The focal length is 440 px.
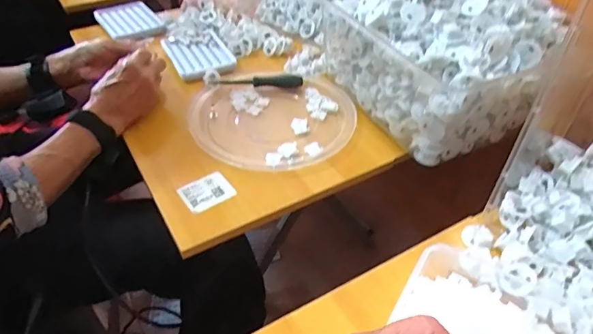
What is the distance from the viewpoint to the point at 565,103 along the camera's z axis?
541 mm

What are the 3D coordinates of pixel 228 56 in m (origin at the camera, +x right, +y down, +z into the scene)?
(-0.116, -0.188, 0.751)

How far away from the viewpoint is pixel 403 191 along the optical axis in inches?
40.32

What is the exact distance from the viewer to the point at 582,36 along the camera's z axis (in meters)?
0.54

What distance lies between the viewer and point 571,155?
1.627 feet

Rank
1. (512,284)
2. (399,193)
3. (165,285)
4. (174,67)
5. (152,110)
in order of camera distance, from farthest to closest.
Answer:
(399,193)
(174,67)
(152,110)
(165,285)
(512,284)

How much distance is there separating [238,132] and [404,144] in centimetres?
23.5

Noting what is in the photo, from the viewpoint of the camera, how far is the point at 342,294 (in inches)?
17.16

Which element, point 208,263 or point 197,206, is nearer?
point 197,206

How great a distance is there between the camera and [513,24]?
55.9cm

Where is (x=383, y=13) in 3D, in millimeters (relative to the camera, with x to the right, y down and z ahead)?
(112, -199, 569)

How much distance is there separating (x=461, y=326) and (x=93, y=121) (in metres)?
0.49

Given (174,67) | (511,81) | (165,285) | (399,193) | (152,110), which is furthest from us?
(399,193)

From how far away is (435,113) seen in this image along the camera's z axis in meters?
0.51

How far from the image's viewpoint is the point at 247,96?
0.68 metres

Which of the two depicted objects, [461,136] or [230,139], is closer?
[461,136]

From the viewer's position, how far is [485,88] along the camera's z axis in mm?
489

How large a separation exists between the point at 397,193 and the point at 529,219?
1.810ft

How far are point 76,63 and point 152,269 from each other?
345 millimetres

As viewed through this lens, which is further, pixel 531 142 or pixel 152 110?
pixel 152 110

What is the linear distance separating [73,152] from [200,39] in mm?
377

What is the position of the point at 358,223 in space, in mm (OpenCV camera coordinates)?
(149, 134, 1050)

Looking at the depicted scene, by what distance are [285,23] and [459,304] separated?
2.087 feet
